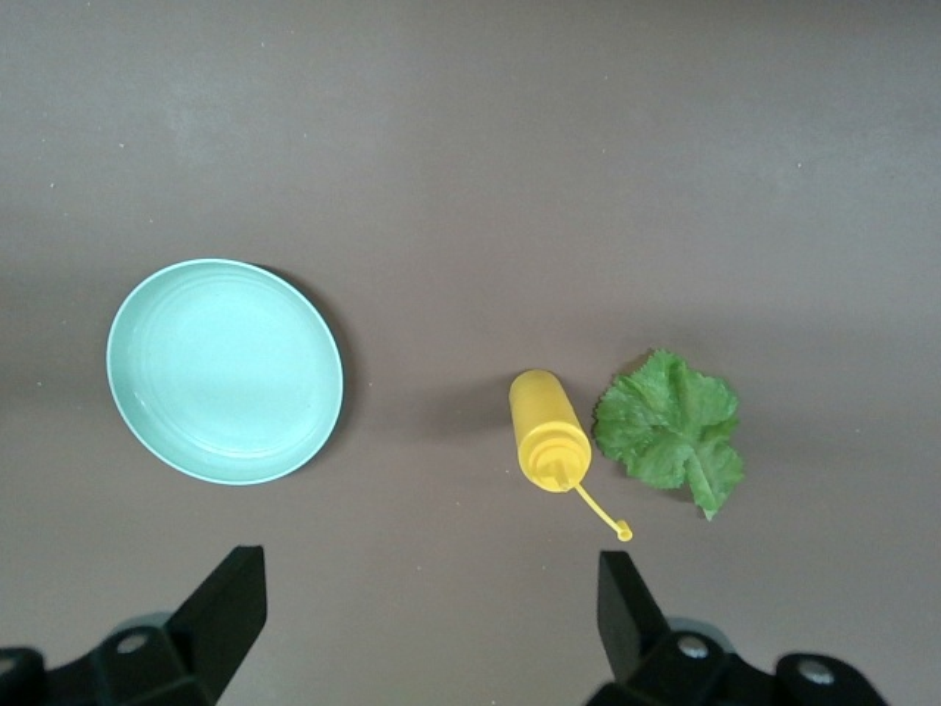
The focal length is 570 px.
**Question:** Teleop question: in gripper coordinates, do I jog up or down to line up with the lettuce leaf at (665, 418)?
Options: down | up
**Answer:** down

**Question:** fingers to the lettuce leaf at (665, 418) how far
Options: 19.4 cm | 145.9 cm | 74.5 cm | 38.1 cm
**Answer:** 38.1 cm

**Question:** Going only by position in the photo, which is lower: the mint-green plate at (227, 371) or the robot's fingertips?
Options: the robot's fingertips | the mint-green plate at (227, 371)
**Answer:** the robot's fingertips

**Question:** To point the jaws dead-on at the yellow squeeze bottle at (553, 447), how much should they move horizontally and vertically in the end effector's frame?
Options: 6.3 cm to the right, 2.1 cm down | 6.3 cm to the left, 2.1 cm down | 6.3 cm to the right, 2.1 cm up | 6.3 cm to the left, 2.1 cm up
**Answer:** 6.3 cm to the right, 2.1 cm down

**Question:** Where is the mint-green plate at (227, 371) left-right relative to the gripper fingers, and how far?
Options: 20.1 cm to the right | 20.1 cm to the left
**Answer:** 20.1 cm to the left

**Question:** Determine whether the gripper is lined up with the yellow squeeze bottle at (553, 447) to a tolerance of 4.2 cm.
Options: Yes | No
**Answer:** No

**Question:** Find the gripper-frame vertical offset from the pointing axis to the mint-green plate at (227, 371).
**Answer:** 0.7 cm up

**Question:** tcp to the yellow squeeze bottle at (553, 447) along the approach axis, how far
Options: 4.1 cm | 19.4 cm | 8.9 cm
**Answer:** 19.4 cm

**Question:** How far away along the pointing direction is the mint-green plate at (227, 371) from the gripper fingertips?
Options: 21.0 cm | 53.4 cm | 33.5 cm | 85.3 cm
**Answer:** 33.5 cm

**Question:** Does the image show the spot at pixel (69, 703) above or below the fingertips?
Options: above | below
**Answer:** below

